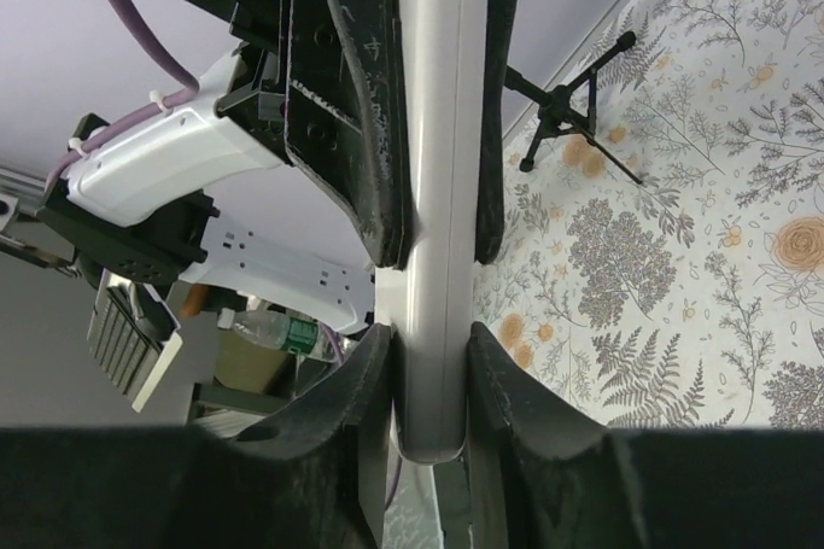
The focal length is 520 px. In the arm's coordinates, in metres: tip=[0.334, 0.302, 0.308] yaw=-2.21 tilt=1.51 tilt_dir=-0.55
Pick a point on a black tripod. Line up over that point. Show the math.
Black tripod: at (557, 115)
Where the gripper would land: (430, 329)
Offset right in the image ≈ -0.114 m, ignoring height (the point only appears right of the landing spot because of the viewpoint)
Offset up in the image ≈ 0.364 m
Image right, in the arm's axes = (cos(yaw), sin(yaw)) = (cos(-2.21), sin(-2.21)) = (-0.597, -0.803)
Image up, in the arm's axes = (-sin(yaw), cos(yaw)) = (0.803, -0.597)
Move = offset right · image right + offset up · image up = -0.114 · (-0.597, -0.803) + 0.364 · (0.803, -0.597) = (0.360, -0.126) m
New position = tip + move = (0.334, 0.302) + (0.360, -0.126) = (0.694, 0.176) m
Length of the move = √(0.360² + (-0.126)²) = 0.381 m
Already lined up (within 0.02 m)? 0.381 ≥ 0.02, so no
